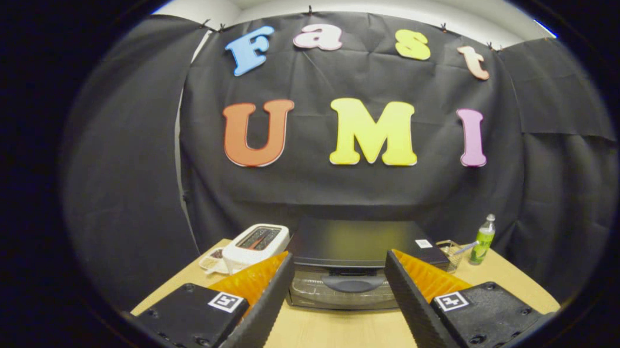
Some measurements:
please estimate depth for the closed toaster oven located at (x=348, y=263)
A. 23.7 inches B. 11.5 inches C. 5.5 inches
B
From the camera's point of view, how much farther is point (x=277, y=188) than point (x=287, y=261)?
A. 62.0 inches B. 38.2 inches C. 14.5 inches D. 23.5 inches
D
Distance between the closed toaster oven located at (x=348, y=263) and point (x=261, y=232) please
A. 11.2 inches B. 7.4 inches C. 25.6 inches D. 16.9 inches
A
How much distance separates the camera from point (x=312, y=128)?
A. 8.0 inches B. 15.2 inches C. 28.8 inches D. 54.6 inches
C
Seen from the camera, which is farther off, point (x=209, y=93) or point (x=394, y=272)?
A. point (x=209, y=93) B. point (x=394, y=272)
A
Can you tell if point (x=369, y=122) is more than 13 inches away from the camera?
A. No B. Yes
B
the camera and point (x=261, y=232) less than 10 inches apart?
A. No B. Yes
A
